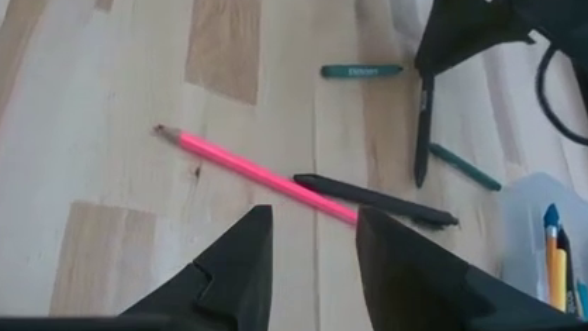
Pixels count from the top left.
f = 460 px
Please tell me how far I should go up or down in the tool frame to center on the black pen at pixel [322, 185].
For the arm to point straight at the black pen at pixel [322, 185], its up/down shift in the end effector's frame is 0.06 metres down.

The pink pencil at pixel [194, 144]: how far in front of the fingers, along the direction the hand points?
Roughly 0.12 metres.

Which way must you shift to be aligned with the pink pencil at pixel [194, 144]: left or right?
The pink pencil at pixel [194, 144]? left.

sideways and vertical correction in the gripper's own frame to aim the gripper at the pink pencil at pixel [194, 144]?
It's 0.05 metres to the left and 0.03 metres down in the gripper's frame.

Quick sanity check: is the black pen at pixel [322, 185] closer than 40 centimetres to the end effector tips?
Yes.

